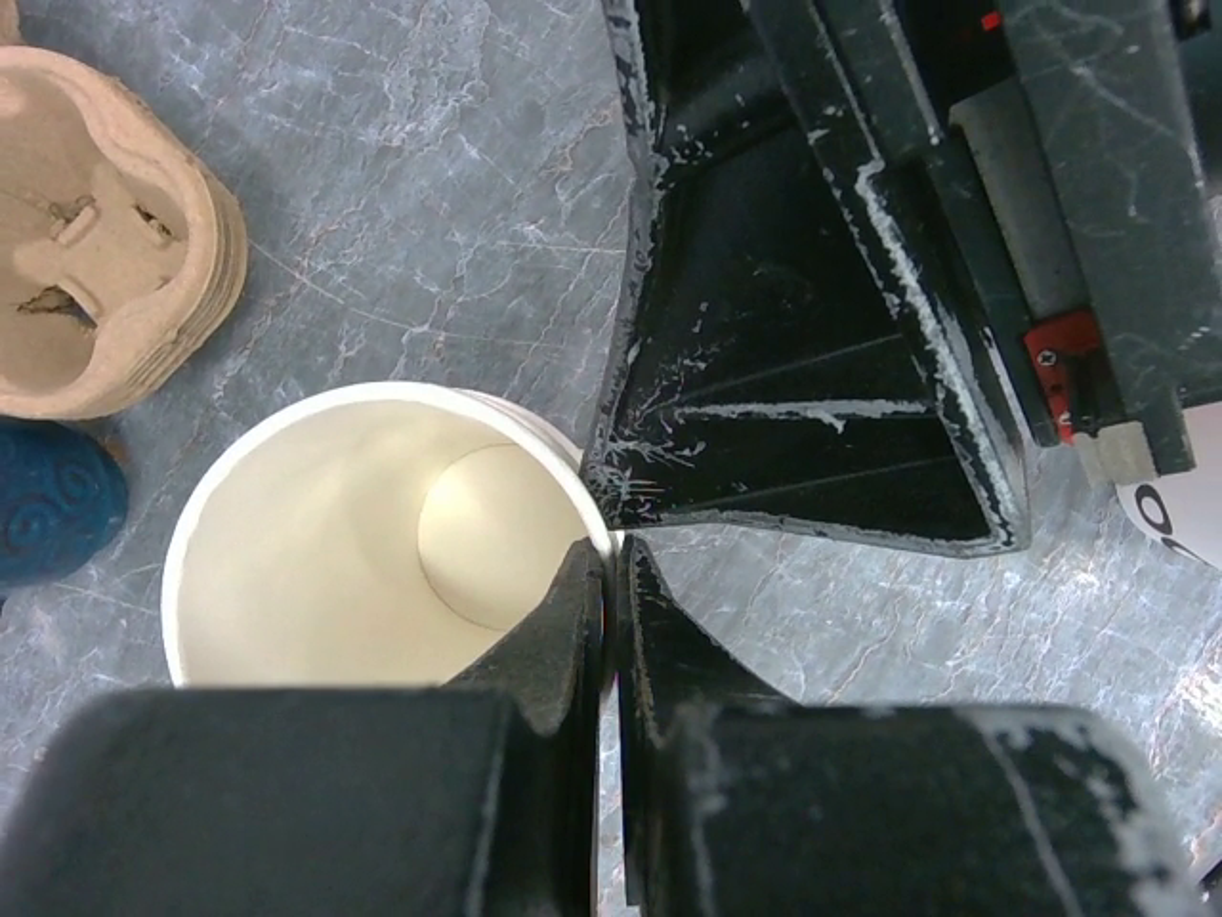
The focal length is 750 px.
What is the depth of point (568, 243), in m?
0.29
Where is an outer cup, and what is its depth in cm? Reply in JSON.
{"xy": [388, 524], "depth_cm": 18.8}
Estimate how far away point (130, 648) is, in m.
0.30
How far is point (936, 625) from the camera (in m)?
0.29
